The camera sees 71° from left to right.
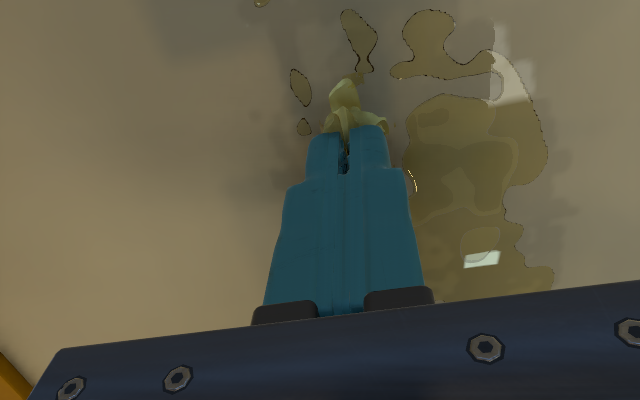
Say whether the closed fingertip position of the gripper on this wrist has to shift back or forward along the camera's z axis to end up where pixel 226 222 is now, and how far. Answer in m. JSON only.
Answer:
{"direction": "forward", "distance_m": 0.024}

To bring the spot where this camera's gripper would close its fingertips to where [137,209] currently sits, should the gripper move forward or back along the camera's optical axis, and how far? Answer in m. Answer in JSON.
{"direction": "forward", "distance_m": 0.023}

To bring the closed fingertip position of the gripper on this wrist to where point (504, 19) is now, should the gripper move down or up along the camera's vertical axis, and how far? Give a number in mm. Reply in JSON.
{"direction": "up", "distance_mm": 40}

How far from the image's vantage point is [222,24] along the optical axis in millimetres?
134

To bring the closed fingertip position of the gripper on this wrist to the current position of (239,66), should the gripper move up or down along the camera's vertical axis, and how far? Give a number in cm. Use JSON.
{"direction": "up", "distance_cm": 3.0}

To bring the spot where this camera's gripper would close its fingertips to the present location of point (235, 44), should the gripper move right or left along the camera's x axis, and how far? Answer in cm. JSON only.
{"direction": "left", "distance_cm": 3.7}

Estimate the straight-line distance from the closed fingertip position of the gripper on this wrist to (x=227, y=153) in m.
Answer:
0.044

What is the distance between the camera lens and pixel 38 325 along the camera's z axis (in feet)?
0.724

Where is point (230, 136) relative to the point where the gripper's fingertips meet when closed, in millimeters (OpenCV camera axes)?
(-42, -10, 2)

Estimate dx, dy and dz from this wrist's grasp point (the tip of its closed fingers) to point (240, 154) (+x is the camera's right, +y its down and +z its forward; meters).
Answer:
(-0.039, -0.004, 0.006)

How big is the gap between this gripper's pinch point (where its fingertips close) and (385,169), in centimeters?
3.6

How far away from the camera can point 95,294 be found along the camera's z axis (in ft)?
0.673

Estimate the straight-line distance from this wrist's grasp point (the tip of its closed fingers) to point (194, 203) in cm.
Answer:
6.3

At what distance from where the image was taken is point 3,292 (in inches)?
8.19

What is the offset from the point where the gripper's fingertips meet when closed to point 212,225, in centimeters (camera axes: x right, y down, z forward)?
(-5.3, 2.2, 2.5)

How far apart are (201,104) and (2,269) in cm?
12.9

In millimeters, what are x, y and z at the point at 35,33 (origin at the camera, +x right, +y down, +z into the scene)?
(-87, -51, 138)

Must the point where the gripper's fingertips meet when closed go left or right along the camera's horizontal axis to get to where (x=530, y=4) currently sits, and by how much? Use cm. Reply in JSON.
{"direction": "right", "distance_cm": 4.7}

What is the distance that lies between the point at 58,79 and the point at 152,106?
3.0cm

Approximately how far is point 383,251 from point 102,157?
11.8 centimetres
